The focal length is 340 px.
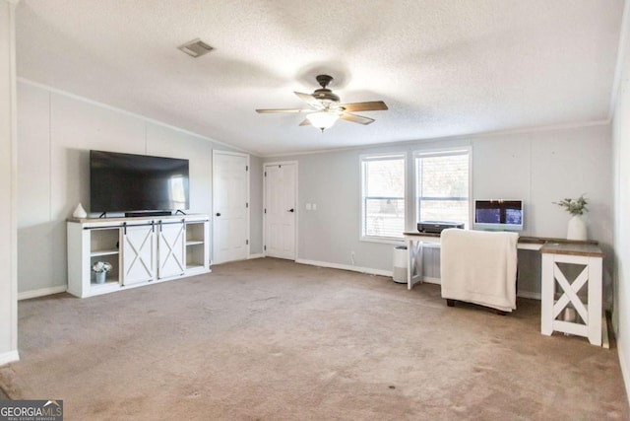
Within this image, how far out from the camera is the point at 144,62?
353 cm

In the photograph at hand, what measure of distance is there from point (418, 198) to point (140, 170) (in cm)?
438

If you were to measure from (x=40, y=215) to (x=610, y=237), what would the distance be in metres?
7.14

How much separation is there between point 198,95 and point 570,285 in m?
4.54

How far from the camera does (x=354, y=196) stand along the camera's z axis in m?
6.15

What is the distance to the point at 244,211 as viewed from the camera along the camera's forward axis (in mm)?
7184

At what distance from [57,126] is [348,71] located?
4.10 m

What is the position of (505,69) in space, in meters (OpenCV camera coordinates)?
(1.67, -1.23, 2.96)

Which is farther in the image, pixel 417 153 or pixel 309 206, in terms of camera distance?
pixel 309 206

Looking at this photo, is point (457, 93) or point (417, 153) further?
point (417, 153)

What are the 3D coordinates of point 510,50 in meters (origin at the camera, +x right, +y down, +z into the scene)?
(1.54, -1.26, 2.67)

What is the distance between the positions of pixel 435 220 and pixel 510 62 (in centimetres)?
278

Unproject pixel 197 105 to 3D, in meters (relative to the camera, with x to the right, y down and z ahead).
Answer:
(-1.63, -1.45, 4.68)

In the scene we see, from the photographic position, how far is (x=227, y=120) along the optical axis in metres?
5.20

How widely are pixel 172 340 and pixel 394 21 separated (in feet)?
10.6

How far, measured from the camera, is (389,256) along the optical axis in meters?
5.76

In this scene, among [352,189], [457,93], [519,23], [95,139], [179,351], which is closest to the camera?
[519,23]

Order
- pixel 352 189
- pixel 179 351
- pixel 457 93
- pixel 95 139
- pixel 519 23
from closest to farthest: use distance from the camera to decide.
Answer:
1. pixel 519 23
2. pixel 179 351
3. pixel 457 93
4. pixel 95 139
5. pixel 352 189

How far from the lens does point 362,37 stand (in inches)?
104

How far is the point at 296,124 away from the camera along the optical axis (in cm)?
509

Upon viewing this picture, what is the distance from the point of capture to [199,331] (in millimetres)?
3305

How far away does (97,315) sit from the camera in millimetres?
3787

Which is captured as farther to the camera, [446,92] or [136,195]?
[136,195]
